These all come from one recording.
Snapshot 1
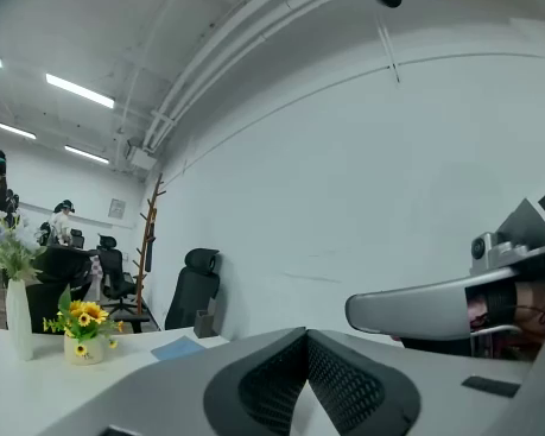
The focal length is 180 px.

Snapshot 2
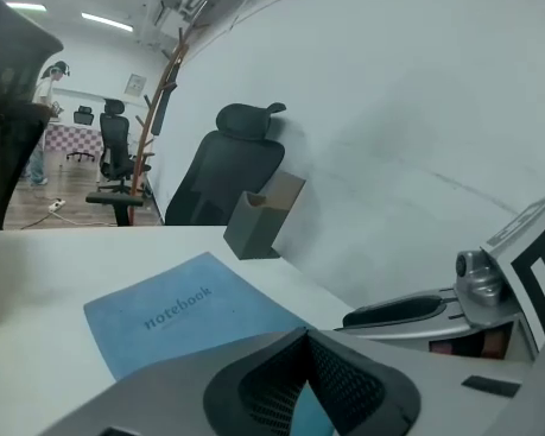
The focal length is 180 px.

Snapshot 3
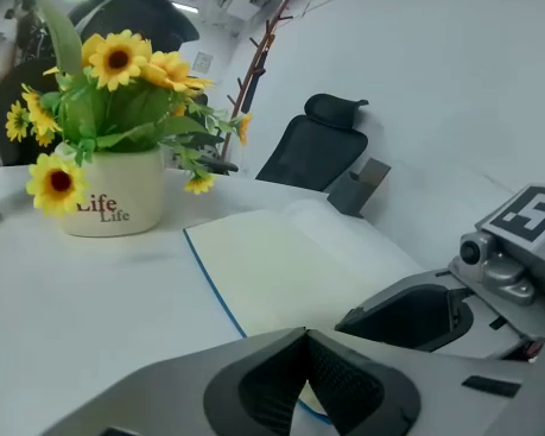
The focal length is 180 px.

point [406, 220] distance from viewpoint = 50.8cm
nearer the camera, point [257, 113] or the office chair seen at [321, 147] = the office chair seen at [321, 147]
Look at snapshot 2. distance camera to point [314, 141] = 56.0cm
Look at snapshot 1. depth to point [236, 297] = 97.8cm
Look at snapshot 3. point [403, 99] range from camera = 52.6cm
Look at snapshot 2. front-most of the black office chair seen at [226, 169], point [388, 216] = point [388, 216]
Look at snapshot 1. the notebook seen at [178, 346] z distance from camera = 51.9cm
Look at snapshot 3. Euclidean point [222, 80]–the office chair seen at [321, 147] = 503.7cm
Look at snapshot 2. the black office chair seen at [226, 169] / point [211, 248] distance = 43.9cm
